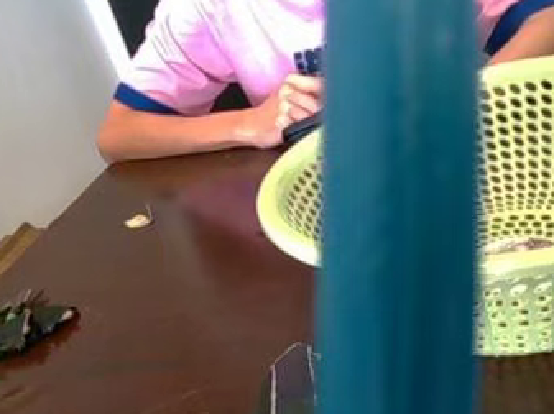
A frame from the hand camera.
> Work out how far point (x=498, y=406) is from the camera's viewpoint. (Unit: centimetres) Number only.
34.5
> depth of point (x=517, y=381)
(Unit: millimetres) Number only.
357
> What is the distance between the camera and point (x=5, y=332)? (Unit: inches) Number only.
22.6
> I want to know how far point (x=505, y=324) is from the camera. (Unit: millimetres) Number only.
349
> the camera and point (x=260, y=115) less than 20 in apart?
no
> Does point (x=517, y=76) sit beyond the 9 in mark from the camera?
yes
